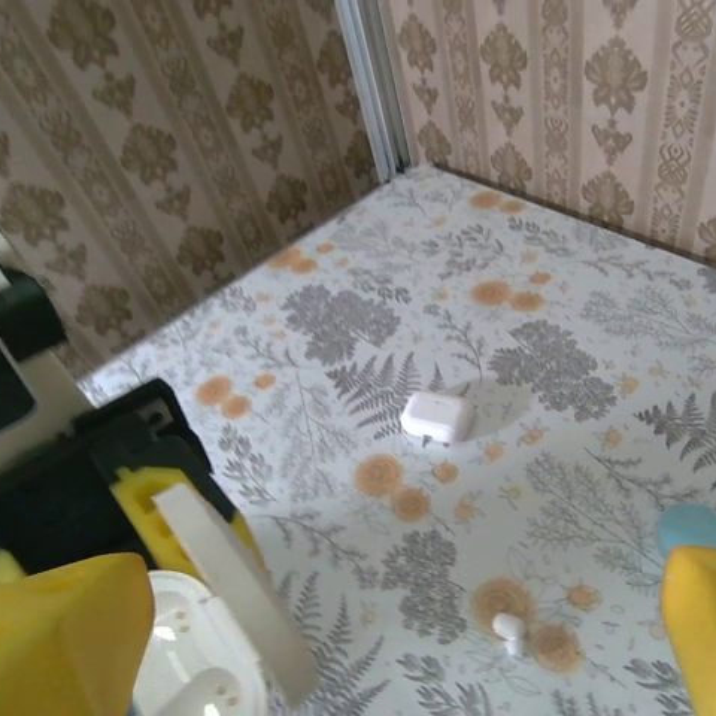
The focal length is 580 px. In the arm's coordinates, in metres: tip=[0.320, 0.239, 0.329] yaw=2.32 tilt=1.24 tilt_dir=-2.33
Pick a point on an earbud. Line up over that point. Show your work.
Earbud: pixel (509, 633)
Going straight down, the gripper lands: below the image
Offset right in the image ≈ 0.013 m
Offset up in the image ≈ 0.100 m
Image right, in the arm's axes = (cos(yaw), sin(yaw)) = (cos(2.32), sin(2.32)) = (-0.681, 0.732)
Image up, in the arm's axes = (-sin(yaw), cos(yaw)) = (-0.732, -0.681)
Move = offset right × image right + offset up × image up = 0.013 × (-0.681, 0.732) + 0.100 × (-0.732, -0.681) = (-0.082, -0.059) m
Target = tip + move = (0.320, 0.239) + (-0.082, -0.059) = (0.238, 0.180) m
Distance to move = √((-0.082)² + (-0.059)²) = 0.101 m
Lined up before the move (within 0.02 m)? 0.101 ≥ 0.02, so no
